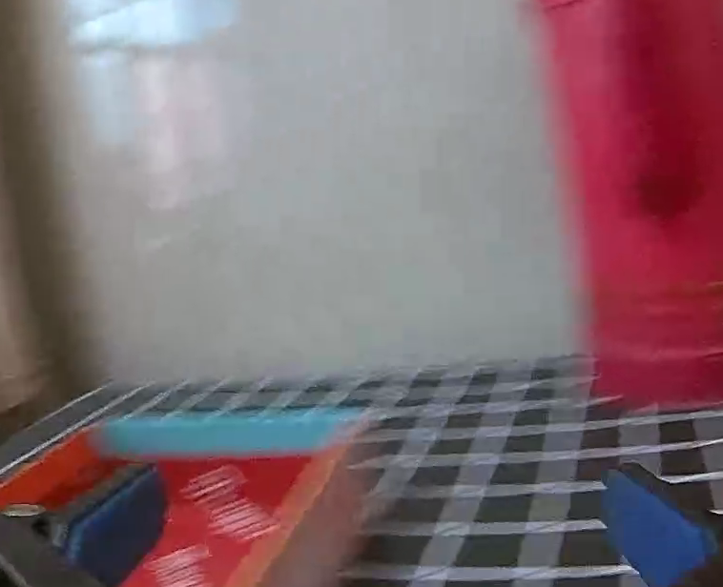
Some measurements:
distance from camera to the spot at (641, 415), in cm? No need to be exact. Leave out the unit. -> 40
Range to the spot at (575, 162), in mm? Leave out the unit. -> 422
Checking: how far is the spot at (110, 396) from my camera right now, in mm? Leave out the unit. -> 653
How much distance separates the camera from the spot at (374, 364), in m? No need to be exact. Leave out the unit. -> 0.62
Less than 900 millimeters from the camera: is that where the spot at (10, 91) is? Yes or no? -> yes
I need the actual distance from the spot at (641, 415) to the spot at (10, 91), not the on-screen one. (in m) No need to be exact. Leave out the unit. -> 0.70
